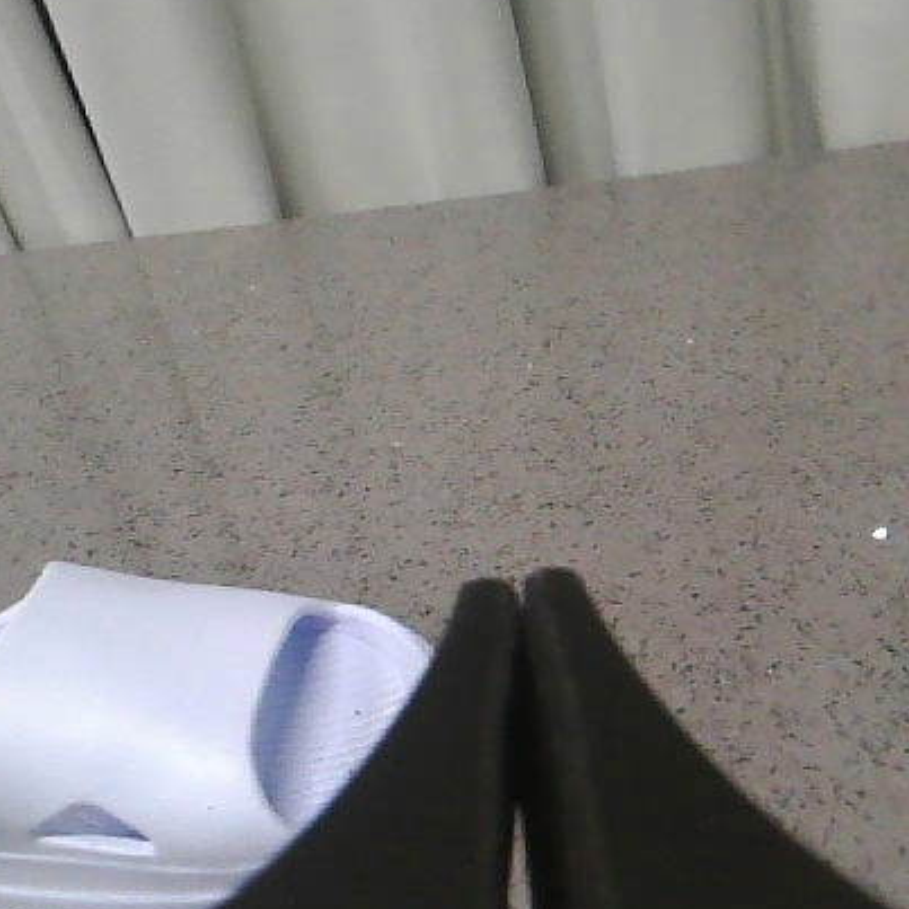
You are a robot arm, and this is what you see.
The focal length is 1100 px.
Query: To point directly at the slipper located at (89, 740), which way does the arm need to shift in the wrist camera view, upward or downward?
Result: down
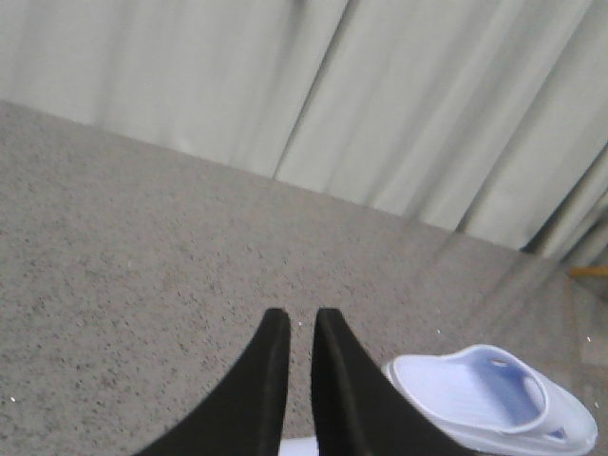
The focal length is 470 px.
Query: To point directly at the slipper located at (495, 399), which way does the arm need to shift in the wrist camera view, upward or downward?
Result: down
